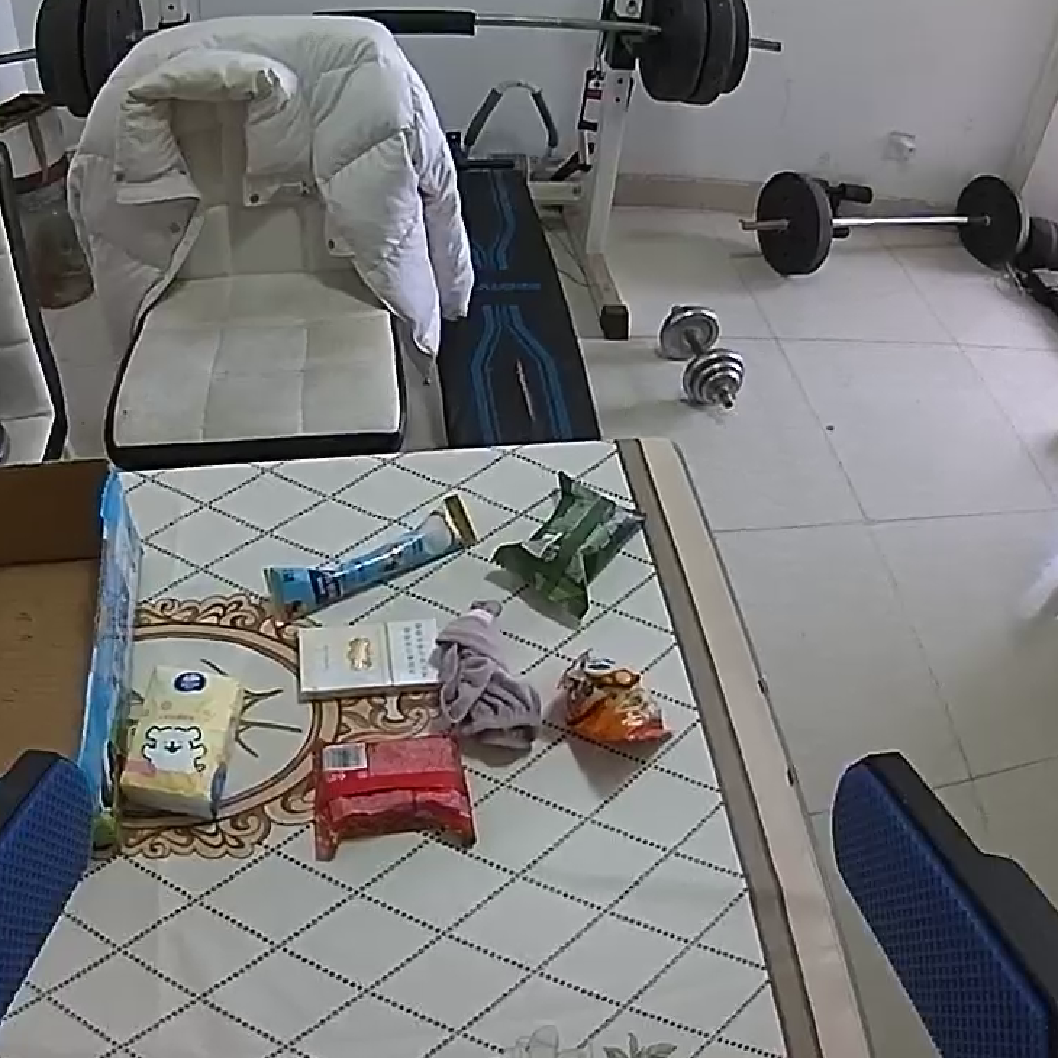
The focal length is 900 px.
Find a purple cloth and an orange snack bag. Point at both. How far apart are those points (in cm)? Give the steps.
Purple cloth: pixel (490, 679), depth ≈ 59.3 cm
Orange snack bag: pixel (609, 700), depth ≈ 59.6 cm
Gap across the image ≈ 8.3 cm
Depth gap = 59.6 - 59.3 = 0.3 cm
Distance = sqrt(gap across the image^2 + depth gap^2) = sqrt(8.3^2 + 0.3^2) = 8.3 cm
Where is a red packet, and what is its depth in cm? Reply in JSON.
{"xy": [394, 793], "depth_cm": 55.4}
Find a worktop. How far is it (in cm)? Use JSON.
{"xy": [322, 996], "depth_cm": 48.6}
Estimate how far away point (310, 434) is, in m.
1.21
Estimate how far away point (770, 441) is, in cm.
183.6
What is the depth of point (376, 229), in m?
1.30
